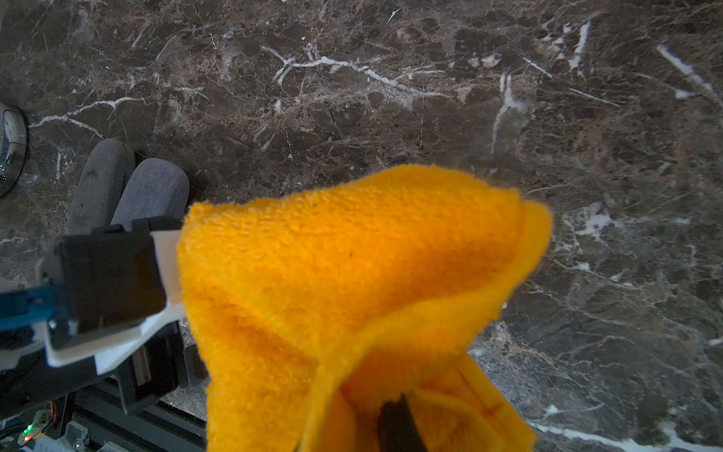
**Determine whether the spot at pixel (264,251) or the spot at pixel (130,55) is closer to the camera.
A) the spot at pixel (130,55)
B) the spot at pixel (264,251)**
B

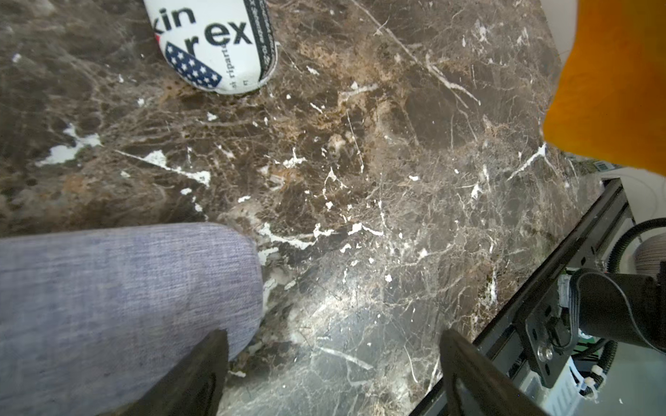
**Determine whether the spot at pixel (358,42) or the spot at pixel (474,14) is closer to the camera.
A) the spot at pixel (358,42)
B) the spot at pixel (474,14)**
A

